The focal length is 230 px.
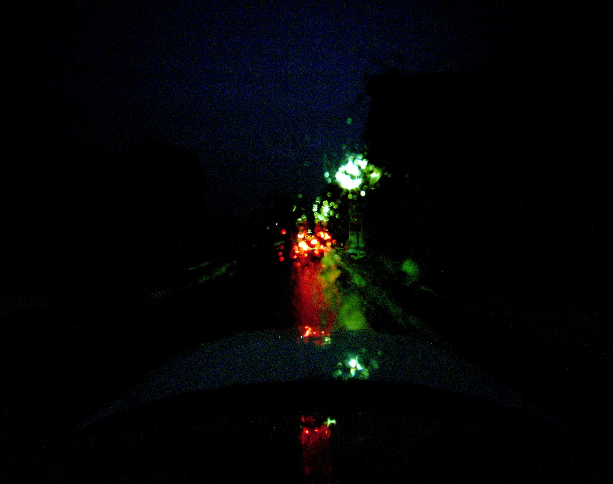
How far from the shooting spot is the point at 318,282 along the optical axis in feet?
28.8

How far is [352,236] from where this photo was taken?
86.6 feet

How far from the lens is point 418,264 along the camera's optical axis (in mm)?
7347

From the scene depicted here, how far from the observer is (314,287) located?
783 centimetres

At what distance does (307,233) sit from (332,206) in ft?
28.6

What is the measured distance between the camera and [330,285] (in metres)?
7.99

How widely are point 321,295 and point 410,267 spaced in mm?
3039

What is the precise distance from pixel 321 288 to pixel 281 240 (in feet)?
146

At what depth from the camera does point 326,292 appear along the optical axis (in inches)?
273

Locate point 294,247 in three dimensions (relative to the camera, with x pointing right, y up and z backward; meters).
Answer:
(-1.21, -0.51, -17.44)

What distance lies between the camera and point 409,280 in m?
7.38

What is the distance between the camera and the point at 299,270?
11.9 meters

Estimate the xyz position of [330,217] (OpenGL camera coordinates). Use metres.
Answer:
(4.59, 5.42, -53.61)

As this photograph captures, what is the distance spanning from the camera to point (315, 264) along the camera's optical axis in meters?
14.0

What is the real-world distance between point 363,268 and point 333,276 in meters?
1.95

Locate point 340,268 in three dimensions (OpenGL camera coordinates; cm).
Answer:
(158, -145, -1224)
